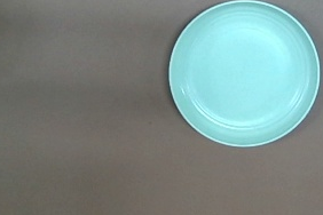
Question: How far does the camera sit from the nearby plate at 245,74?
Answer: 0.592 metres

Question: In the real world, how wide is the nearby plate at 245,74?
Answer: 0.199 metres

